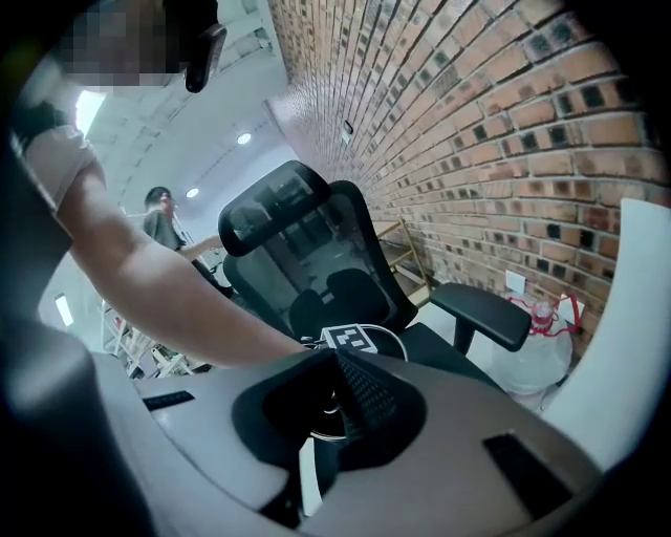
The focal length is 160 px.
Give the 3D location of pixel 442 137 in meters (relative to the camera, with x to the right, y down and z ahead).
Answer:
(0.383, -0.452, 0.393)

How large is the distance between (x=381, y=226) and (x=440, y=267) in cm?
50.6

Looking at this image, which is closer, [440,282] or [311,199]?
[311,199]

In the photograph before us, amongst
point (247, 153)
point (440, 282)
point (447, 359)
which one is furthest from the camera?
point (247, 153)

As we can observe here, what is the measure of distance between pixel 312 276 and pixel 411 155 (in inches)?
27.88

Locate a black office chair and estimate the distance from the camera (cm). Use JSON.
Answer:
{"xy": [304, 262], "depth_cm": 46.8}

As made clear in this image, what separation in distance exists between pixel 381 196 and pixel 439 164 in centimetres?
74.2

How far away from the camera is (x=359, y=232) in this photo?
45.8 cm

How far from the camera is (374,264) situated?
1.543 feet

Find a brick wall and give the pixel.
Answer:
[503,126]

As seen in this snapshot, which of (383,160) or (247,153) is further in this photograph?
(247,153)

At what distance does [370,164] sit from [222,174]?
159.02 inches

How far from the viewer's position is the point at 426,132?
0.44m

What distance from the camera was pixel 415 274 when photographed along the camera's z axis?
4.098ft

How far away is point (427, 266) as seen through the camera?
3.656 feet

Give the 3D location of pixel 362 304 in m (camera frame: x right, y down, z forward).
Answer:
(0.091, 0.119, 0.489)

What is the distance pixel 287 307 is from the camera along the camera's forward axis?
1.601 ft

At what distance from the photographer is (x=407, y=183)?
2.564ft

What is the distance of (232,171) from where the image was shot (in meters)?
3.19
